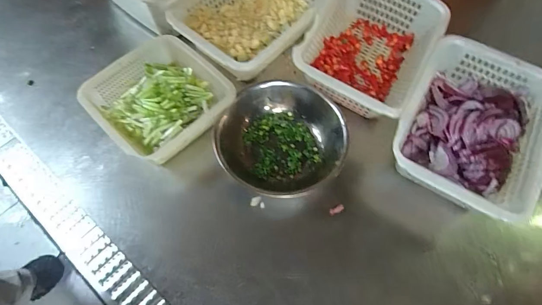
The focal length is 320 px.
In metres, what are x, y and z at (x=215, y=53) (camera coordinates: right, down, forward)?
(-0.082, -0.146, 0.479)

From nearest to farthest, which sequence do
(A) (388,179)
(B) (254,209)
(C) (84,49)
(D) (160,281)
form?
(D) (160,281)
(B) (254,209)
(A) (388,179)
(C) (84,49)

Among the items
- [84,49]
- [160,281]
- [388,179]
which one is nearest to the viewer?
[160,281]

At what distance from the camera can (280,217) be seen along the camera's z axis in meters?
0.46

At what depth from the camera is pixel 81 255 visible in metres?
1.18

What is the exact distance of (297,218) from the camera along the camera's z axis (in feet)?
1.49

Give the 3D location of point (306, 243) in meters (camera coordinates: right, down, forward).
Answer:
(0.048, 0.123, 0.438)

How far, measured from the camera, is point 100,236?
1212 millimetres

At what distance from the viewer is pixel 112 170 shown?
483 mm

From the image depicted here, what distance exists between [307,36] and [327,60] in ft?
0.23

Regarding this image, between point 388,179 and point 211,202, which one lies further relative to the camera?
point 388,179

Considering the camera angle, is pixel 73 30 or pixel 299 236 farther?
pixel 73 30

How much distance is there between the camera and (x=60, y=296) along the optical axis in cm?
111.1

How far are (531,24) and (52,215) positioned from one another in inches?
66.88

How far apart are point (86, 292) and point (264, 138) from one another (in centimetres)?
102.2

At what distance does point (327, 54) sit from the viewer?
54.3cm

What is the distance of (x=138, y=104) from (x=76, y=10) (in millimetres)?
318

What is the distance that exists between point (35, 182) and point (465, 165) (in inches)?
61.03

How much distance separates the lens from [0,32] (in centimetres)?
61.0

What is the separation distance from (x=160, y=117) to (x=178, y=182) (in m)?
0.10

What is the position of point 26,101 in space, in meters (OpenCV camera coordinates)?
(-0.403, -0.084, 0.532)

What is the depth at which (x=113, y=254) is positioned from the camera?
118.3 centimetres

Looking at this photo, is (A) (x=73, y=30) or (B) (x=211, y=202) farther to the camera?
(A) (x=73, y=30)
